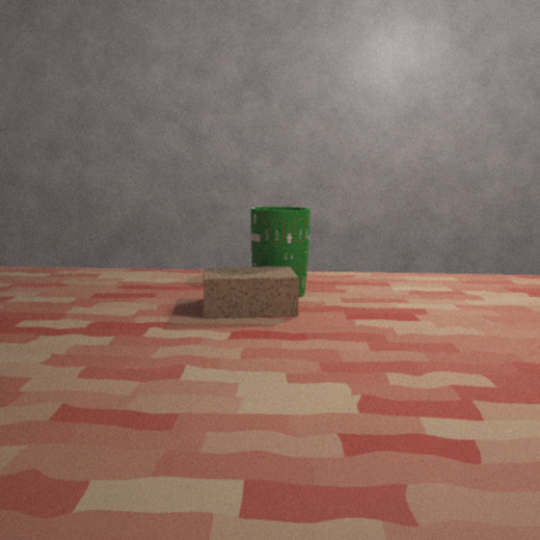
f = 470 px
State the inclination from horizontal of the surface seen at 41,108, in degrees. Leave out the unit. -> 90
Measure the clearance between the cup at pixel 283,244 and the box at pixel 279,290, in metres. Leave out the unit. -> 0.005
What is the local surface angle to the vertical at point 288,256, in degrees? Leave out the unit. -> 2
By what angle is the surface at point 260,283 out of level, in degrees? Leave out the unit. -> 89
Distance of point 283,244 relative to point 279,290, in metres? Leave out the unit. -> 0.075
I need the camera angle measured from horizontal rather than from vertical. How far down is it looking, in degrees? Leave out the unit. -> 11
